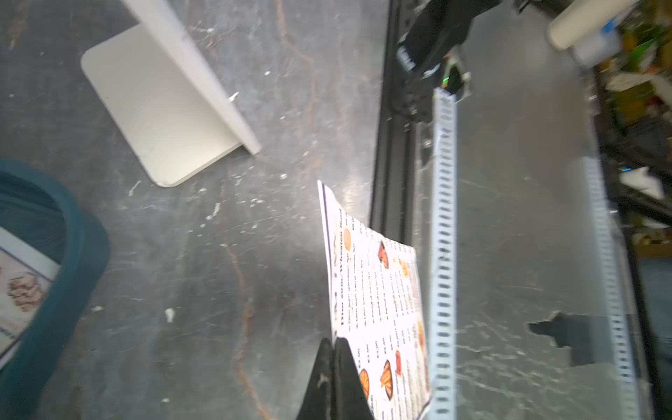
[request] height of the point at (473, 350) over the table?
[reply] 0.0 inches
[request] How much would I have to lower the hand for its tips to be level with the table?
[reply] 6.4 inches
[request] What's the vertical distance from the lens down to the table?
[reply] 10.3 inches
